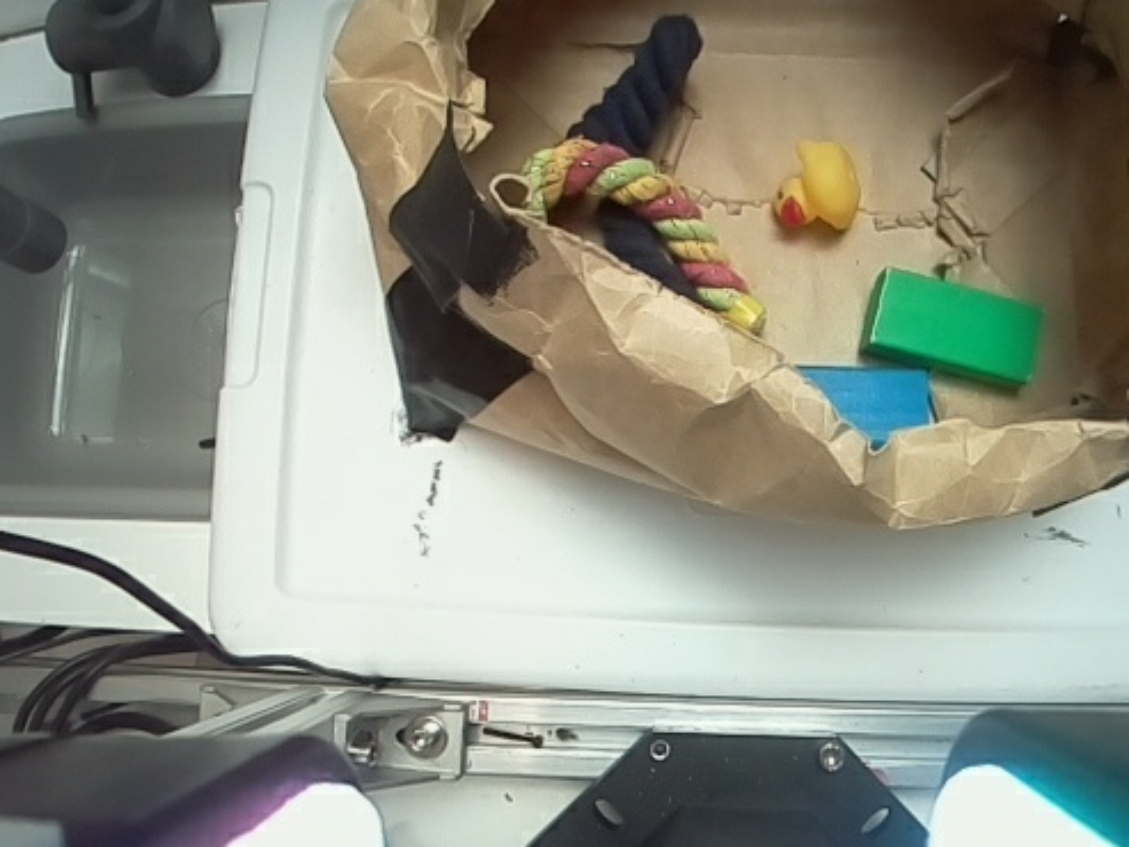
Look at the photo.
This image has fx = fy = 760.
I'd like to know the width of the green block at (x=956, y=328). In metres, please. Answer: about 0.034 m
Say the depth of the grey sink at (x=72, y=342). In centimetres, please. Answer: about 34.8 cm
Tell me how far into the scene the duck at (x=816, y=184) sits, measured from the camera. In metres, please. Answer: about 0.273 m
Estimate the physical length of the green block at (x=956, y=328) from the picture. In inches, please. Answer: about 2.5 in
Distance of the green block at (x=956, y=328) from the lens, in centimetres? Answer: about 27.2 cm
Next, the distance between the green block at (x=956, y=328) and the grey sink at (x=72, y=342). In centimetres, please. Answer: about 39.7 cm
